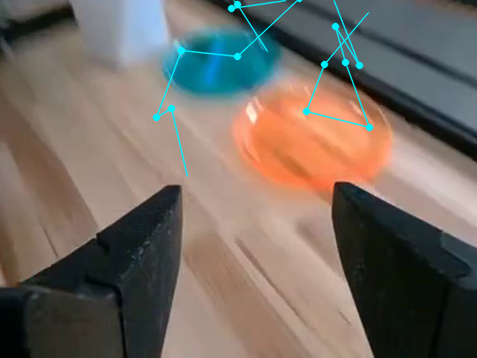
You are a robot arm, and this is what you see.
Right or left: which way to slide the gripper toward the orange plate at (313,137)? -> Right
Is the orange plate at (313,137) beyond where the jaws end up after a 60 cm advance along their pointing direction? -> No
